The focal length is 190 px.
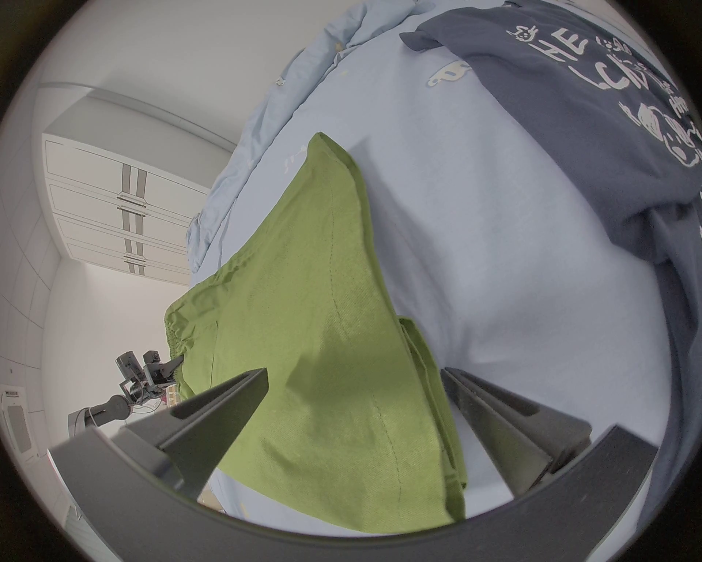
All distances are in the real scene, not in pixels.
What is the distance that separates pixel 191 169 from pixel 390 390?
1.49 m

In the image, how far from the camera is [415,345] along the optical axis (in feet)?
0.28

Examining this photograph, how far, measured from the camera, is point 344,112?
7.48 inches

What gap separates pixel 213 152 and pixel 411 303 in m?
1.68

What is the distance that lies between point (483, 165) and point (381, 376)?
0.397 ft

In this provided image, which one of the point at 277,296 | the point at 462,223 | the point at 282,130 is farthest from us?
the point at 282,130

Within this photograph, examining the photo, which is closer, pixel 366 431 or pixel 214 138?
pixel 366 431

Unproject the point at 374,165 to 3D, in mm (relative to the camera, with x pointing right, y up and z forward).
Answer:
(19, 92, 136)

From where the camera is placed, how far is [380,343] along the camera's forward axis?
2.99 inches

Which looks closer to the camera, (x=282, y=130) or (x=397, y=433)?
(x=397, y=433)

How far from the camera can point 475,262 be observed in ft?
0.26

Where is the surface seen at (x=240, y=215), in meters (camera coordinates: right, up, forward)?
(-0.250, 0.149, 0.380)

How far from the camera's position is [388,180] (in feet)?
0.41

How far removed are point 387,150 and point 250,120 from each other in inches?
27.88

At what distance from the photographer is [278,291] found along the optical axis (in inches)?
5.64

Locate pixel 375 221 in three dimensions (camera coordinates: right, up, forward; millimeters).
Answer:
(17, 40, 124)

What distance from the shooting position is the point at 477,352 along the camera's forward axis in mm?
71

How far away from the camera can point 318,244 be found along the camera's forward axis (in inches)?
4.86

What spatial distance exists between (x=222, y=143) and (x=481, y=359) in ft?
5.96

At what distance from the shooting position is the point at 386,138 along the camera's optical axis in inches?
5.26

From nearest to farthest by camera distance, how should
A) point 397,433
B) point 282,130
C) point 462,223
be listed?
point 397,433 → point 462,223 → point 282,130

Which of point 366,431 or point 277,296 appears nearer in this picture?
point 366,431

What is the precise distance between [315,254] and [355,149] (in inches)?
4.50
